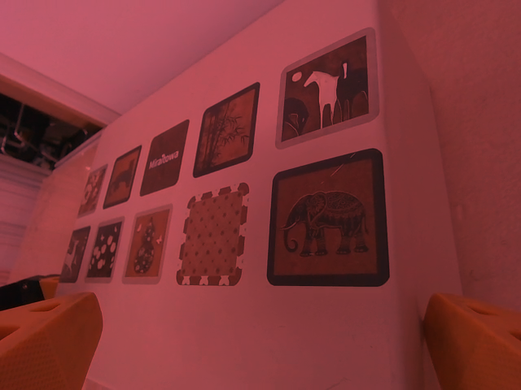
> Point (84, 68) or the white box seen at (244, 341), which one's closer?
white box seen at (244, 341)
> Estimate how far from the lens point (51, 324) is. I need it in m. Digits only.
0.075
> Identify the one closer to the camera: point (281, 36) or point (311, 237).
point (311, 237)
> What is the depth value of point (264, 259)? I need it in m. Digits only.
0.111
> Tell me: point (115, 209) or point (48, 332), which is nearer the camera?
point (48, 332)
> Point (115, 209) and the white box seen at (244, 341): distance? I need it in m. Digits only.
0.146
